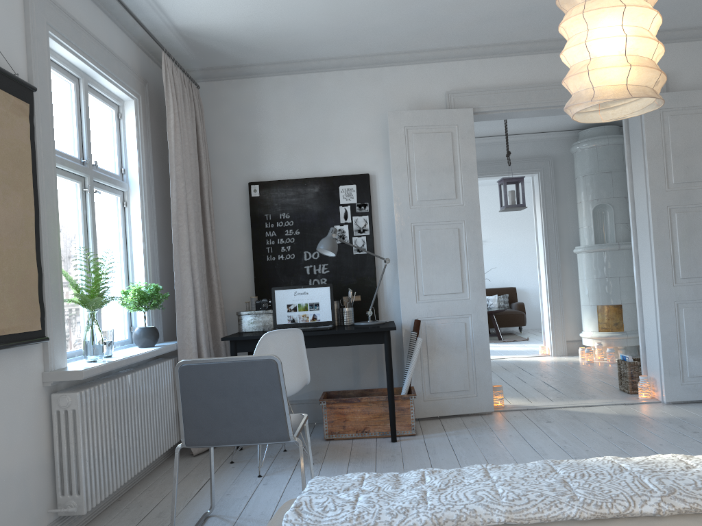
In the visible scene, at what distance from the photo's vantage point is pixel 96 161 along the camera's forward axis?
3.48 meters

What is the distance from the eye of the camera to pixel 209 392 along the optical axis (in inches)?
94.6

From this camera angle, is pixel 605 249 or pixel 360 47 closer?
pixel 360 47

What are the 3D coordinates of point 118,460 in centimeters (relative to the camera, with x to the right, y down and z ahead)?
(-118, 95, 308)

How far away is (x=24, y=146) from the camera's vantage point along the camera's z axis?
2595 mm

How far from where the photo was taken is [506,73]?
4.73 m

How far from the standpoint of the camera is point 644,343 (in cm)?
491

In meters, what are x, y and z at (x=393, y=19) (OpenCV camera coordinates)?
(0.29, -1.72, 4.10)

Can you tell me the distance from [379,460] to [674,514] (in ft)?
8.45

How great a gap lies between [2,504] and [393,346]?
2935 mm

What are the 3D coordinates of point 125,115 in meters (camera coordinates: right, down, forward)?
(-1.47, -1.03, 3.95)

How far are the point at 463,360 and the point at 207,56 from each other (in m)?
2.98

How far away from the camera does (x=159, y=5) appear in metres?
3.68

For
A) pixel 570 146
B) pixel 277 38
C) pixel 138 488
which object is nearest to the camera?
pixel 138 488

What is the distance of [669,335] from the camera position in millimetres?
4556

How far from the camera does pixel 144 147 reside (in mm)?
4033

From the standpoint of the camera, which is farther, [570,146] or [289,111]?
[570,146]

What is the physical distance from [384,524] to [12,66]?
2.51 metres

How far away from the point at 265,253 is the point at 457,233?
149cm

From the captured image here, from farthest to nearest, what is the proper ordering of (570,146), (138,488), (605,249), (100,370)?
1. (570,146)
2. (605,249)
3. (138,488)
4. (100,370)

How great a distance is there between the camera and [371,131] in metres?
4.77

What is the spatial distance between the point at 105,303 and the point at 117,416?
0.58 metres

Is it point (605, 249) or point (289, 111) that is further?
point (605, 249)
